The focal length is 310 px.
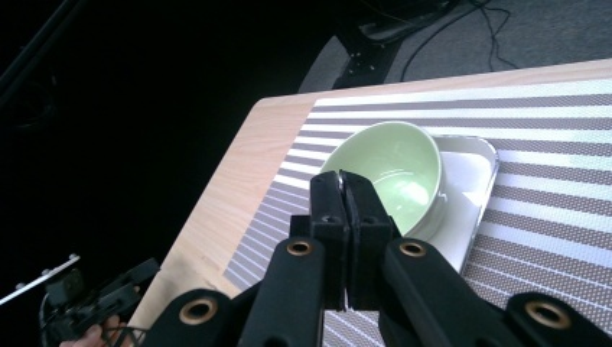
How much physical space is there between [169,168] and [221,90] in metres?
0.364

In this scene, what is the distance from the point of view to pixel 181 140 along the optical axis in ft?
3.760

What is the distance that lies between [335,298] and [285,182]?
14.54 inches

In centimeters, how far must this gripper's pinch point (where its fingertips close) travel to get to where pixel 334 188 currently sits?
1.3

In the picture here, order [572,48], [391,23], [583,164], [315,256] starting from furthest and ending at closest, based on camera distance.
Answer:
[391,23] → [572,48] → [583,164] → [315,256]

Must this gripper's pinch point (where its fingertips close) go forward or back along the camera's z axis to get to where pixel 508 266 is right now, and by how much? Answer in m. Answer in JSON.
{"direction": "forward", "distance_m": 0.115}

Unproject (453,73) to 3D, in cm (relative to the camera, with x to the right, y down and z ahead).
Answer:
(58.2, -39.3, 122.6)

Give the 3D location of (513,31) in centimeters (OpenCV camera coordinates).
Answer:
(76.6, -52.4, 114.9)

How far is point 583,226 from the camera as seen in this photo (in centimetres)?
21.1

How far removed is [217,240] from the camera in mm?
487

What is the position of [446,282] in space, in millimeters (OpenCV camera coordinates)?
(27, 21, 60)

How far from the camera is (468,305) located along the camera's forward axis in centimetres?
5.4

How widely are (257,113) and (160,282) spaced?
0.351 metres

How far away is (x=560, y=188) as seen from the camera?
23.0 cm

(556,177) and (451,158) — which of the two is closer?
(556,177)

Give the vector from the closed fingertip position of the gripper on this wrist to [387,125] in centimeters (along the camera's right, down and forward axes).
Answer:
(6.5, -5.0, 16.9)

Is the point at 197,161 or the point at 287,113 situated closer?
the point at 287,113

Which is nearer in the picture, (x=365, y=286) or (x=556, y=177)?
(x=365, y=286)

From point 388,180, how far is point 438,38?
132.6cm

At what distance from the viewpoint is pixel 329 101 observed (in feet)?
1.564

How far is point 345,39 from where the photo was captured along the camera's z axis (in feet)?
4.814

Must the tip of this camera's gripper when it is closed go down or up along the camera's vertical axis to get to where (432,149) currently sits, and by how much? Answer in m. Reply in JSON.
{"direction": "up", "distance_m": 0.025}

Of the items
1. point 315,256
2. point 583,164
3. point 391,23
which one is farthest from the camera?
point 391,23

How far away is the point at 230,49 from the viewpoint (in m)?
1.240

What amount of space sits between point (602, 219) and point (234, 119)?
3.989ft

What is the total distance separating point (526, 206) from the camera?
0.785 ft

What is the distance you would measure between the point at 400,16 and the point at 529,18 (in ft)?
1.893
